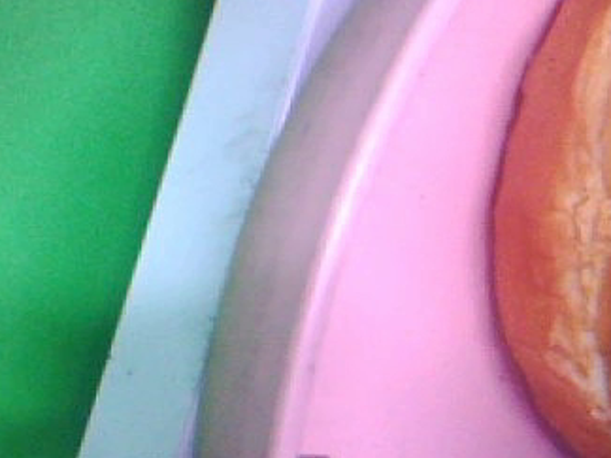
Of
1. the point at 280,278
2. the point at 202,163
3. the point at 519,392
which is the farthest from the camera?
the point at 519,392

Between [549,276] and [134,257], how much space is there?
0.08m

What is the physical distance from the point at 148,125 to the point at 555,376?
0.09 metres

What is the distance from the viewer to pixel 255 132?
0.460 ft

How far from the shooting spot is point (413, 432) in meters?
0.16

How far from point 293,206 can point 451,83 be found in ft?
0.19

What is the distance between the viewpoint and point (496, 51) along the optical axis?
158mm

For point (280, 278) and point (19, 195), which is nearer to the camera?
point (280, 278)

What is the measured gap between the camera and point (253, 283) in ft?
0.36

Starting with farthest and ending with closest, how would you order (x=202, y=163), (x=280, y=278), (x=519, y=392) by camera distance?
(x=519, y=392)
(x=202, y=163)
(x=280, y=278)

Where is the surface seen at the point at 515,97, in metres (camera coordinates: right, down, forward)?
(0.035, -0.022, 0.164)

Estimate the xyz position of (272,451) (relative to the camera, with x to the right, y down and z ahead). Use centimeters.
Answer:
(-0.4, 2.4, 10.0)

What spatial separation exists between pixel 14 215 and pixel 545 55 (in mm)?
96

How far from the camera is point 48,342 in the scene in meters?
0.18

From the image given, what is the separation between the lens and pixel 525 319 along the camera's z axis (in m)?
0.17

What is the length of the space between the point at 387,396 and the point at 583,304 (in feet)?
0.12

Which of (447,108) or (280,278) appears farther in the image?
(447,108)

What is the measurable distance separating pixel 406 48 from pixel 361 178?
0.01m

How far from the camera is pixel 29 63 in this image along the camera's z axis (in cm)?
16.9

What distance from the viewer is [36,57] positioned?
170mm

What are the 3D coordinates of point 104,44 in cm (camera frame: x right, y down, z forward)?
(-3.8, -3.5, 17.9)

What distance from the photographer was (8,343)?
17.1 centimetres
